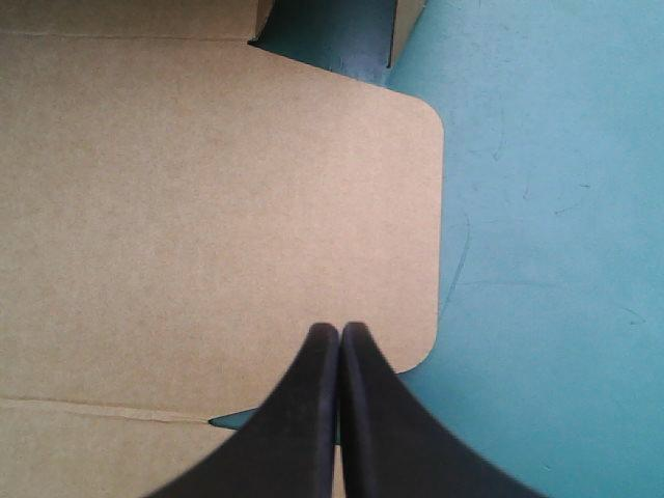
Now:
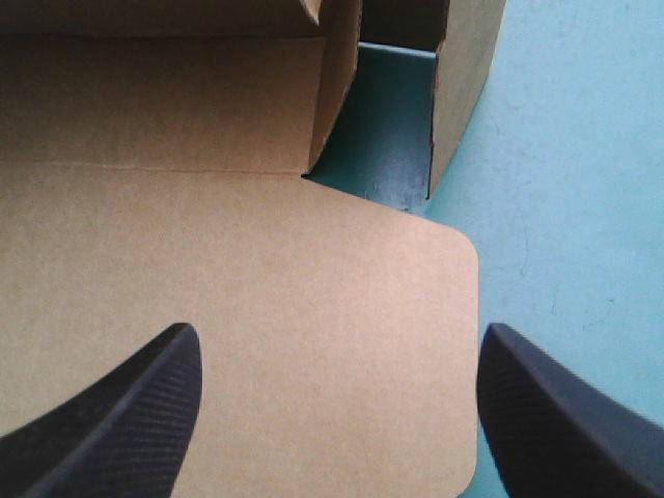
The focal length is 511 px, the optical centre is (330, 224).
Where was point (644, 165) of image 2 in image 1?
[636, 42]
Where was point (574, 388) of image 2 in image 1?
on the gripper
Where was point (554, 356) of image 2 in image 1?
[522, 244]
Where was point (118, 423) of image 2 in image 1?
on the gripper
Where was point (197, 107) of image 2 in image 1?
out of view
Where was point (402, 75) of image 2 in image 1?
out of view
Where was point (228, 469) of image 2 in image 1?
[177, 356]
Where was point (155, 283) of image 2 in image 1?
[90, 162]
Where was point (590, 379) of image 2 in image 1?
[557, 267]
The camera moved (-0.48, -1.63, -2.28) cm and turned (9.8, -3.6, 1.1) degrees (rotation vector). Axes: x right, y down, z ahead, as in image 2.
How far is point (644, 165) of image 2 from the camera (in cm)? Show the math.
Same point in image 1: (636, 42)
Lens distortion: small
Corrected for the turn = (636, 42) rotated by (-9.8, 3.6, -1.1) degrees = (663, 125)
Disparity in y = 125 - 165 = -40 px
Pixels from centre = 125 - 224 = -99 px
Depth = (focal length * move down - pixels from centre * move ahead) / disparity = (511 * (-1.63) - (-99) * (-2.28)) / (-40) = (-832.93 - 225.72) / (-40) = -1058.65 / (-40) = 26.5 cm
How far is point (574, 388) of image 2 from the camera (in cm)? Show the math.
Same point in image 1: it moves with the camera, so can't triangulate
Depth by eye: about 8.9 cm
